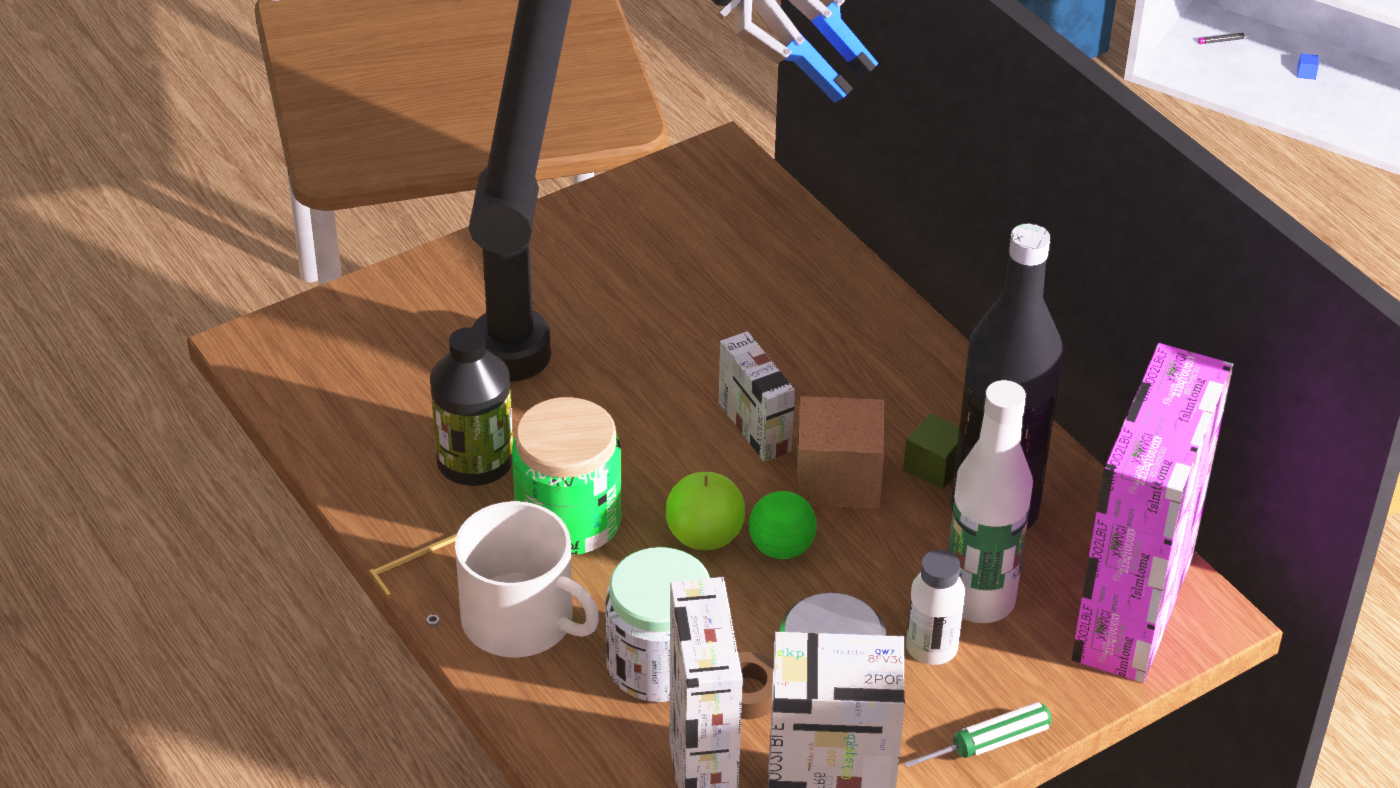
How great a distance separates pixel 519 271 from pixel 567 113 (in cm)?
80.4

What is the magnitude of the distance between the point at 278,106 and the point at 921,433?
112.1cm

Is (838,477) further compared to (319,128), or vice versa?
(319,128)

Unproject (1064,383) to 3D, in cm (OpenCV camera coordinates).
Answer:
(33.4, -1.0, 237.2)

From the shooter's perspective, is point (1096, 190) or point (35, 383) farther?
point (35, 383)

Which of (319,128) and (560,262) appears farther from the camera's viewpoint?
(319,128)

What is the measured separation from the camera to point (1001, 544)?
2053 mm

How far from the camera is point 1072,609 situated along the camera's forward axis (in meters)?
2.13

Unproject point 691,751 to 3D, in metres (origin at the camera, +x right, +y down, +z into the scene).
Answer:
(-0.006, 0.260, 1.880)

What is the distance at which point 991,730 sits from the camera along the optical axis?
2.01 m

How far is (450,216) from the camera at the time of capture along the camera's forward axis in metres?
3.60

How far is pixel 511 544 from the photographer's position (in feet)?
6.96

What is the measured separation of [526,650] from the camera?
6.827 feet

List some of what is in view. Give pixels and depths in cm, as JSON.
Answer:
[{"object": "bottle", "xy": [992, 508], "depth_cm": 202.4}, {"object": "mug", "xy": [516, 557], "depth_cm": 213.3}]

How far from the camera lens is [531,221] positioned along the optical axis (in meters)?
2.20

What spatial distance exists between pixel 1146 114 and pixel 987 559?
1.285ft

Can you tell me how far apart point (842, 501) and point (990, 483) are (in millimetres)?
218

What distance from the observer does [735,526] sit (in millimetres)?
2144
